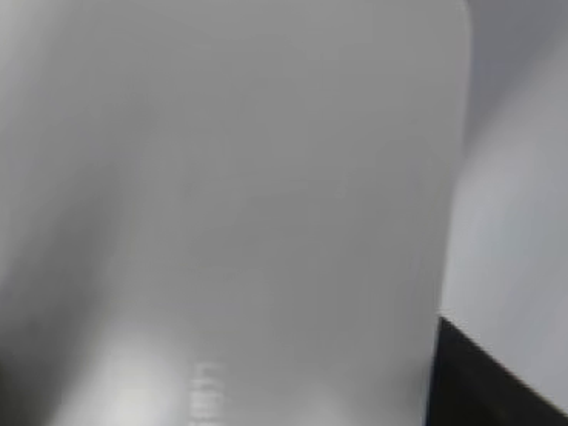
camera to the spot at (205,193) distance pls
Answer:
Roughly 9.6 cm.
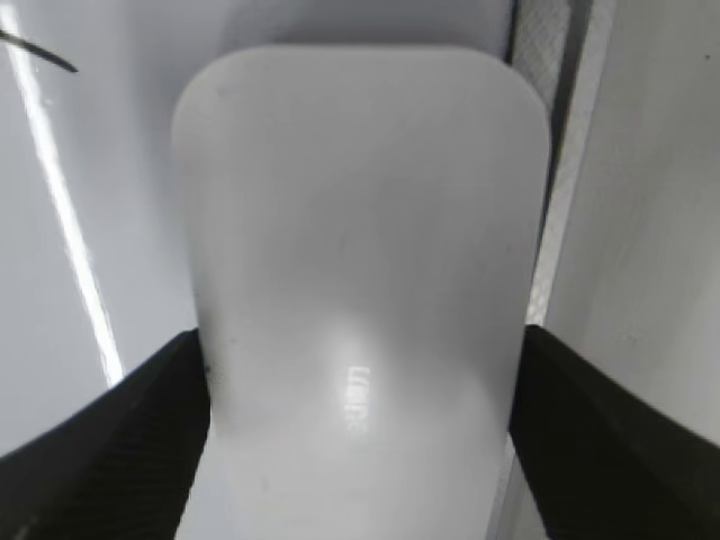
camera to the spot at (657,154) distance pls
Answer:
Roughly 12.8 cm.
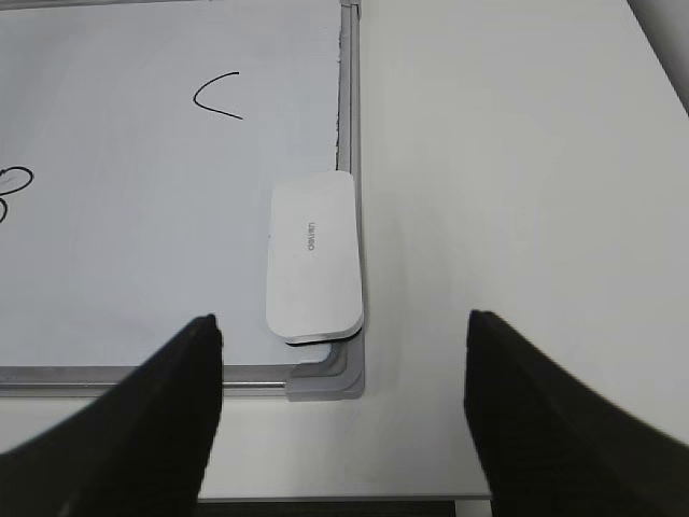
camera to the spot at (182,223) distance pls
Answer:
Roughly 40.4 cm.
